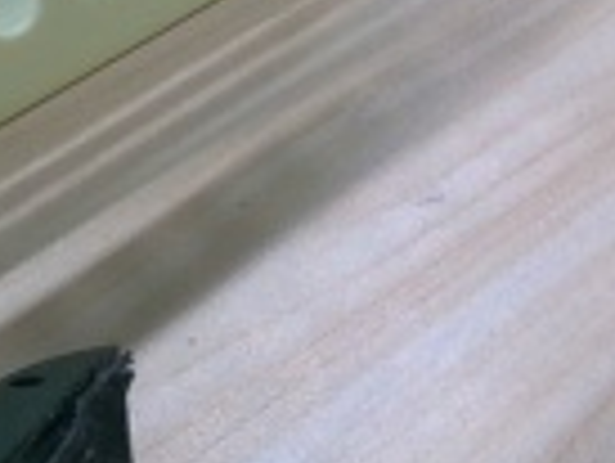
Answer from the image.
What is the depth value of the spot at (473,433)? (in inches) Roughly is fine.
~5 inches

Compute the norm of the vector from the spot at (505,420) to the spot at (150,280). (in inches) Roughly is fine.
~2 inches

How far back from the lens is the spot at (186,397)? (in inches) Roughly is fine.
~5 inches

